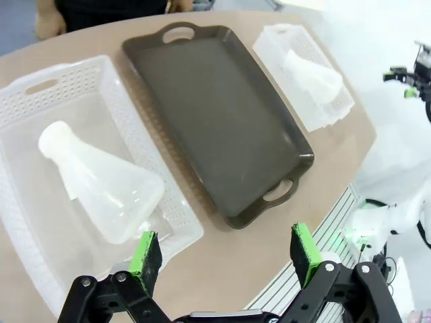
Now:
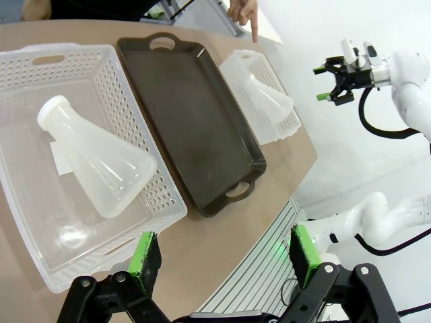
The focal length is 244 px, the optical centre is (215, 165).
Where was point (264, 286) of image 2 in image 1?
hidden
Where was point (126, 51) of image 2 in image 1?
[138, 51]
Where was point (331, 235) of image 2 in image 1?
[390, 226]
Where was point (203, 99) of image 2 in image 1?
[233, 89]
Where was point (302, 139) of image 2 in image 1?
[357, 119]
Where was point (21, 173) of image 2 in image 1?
[33, 202]
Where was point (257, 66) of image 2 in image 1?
[297, 41]
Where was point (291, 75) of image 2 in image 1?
[342, 44]
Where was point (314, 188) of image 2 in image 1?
[377, 165]
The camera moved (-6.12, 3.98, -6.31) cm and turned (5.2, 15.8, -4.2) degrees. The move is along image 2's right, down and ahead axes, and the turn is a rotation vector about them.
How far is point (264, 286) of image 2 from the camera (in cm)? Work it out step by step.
Match in image 1: hidden, so can't triangulate
Estimated depth ≈ 70.9 cm
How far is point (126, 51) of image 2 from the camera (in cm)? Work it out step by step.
Match in image 1: (138, 51)
Lens distortion: too large to triangulate
Estimated depth ≈ 44.5 cm
